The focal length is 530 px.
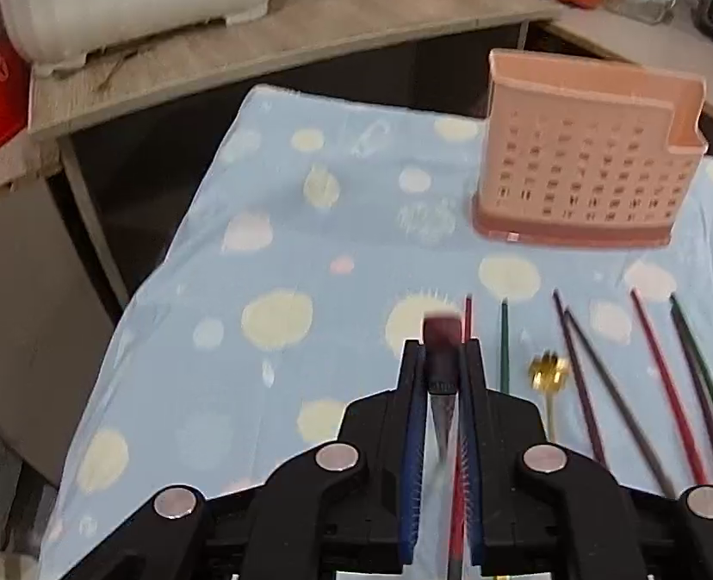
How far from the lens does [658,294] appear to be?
38.3 centimetres

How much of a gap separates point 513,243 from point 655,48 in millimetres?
565

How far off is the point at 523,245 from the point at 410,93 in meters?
0.812

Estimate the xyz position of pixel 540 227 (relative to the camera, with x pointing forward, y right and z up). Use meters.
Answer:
(0.425, 0.154, 0.051)

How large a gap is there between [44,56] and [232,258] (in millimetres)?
395

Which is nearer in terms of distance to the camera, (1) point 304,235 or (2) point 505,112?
(2) point 505,112

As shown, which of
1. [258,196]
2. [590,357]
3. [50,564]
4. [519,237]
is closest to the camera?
[50,564]

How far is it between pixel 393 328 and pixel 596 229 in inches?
7.75

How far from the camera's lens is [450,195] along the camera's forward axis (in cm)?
47.9

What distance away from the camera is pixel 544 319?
37.5 centimetres

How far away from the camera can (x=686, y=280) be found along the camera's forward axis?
1.279 feet

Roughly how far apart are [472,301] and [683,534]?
1.118ft

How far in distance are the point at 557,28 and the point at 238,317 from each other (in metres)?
0.710

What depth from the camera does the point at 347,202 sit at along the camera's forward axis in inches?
18.42

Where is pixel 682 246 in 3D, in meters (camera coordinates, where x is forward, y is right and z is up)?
(0.418, 0.296, 0.033)

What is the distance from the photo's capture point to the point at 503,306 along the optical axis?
0.386 meters

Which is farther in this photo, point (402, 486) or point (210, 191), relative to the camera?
point (210, 191)

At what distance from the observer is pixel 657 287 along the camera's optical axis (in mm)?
387

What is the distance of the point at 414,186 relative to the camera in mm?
485

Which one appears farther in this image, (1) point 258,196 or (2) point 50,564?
(1) point 258,196

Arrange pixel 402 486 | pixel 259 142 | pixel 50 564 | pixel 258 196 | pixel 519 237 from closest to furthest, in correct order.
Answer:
pixel 402 486
pixel 50 564
pixel 519 237
pixel 258 196
pixel 259 142

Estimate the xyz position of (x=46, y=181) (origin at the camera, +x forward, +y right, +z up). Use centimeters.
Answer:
(56.6, -38.8, 11.7)

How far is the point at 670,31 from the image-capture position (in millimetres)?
772
